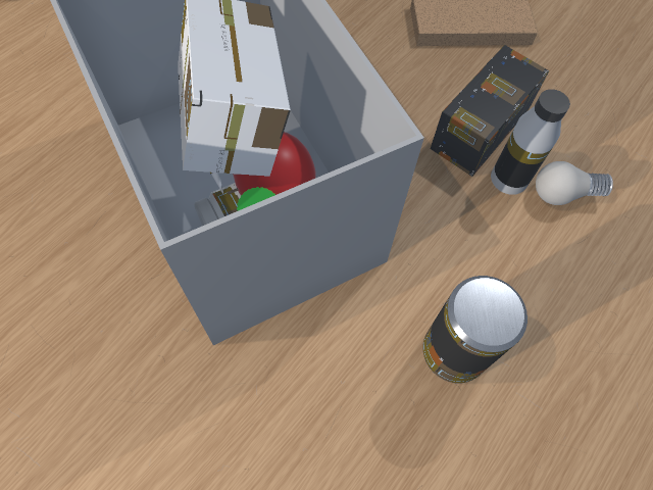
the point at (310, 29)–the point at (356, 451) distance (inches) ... 15.4
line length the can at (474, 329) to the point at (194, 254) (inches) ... 8.9
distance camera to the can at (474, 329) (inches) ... 17.6
